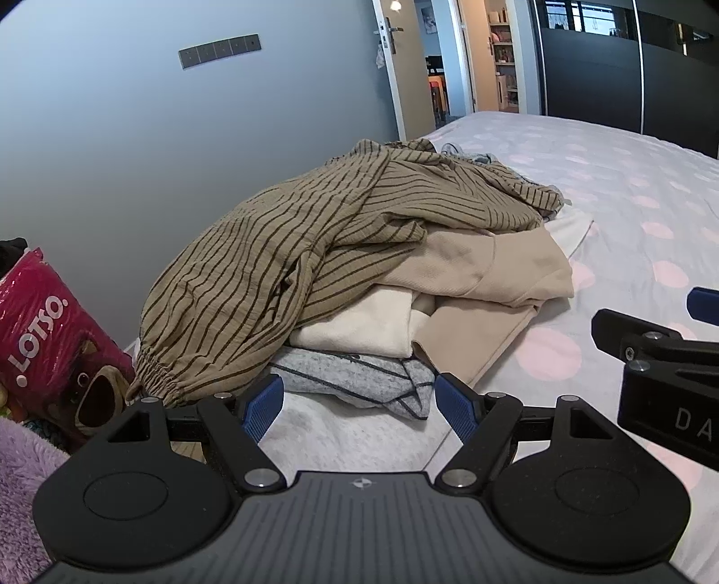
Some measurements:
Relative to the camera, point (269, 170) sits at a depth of 143cm.
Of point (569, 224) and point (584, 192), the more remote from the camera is point (584, 192).
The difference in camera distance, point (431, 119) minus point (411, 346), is 193cm.
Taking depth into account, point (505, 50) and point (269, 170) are 367cm apart.
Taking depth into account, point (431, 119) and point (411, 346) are 243cm apart.
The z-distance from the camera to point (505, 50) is 298cm.
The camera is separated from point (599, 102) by 151cm.
